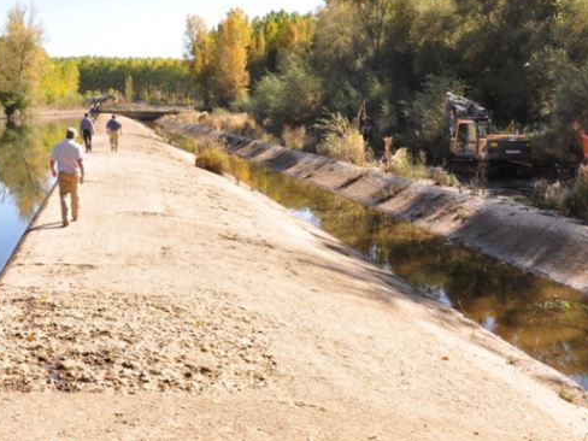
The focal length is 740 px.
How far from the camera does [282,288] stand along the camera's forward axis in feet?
42.0

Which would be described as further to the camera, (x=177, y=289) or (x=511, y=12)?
(x=511, y=12)

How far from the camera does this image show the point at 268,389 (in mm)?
7908

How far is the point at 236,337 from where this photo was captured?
9.52m

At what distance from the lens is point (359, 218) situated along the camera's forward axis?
84.1 ft

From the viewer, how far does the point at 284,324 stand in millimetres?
10574

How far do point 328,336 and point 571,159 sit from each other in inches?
742

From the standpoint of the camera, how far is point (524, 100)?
35.7 m

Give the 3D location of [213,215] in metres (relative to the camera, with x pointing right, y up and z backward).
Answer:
(-2.19, 0.15, -19.93)

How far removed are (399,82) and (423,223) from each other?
22.8m

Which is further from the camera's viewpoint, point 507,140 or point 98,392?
point 507,140

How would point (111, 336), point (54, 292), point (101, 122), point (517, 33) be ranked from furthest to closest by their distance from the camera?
point (101, 122)
point (517, 33)
point (54, 292)
point (111, 336)

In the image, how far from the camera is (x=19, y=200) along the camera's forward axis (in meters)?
29.2

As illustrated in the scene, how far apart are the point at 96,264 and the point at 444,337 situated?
5.96 m

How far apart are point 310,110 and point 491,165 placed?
73.4 ft

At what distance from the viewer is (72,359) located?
813cm

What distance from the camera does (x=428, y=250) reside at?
2069cm

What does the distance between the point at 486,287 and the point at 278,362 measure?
9.22 metres

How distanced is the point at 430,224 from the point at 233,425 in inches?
684

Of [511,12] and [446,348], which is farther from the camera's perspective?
[511,12]

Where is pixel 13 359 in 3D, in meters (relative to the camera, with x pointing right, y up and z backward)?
(-3.17, -1.58, -8.10)

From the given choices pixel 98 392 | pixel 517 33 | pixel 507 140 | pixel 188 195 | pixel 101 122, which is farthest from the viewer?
pixel 101 122

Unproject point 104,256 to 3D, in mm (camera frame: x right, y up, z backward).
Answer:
(-3511, -659, -13379)
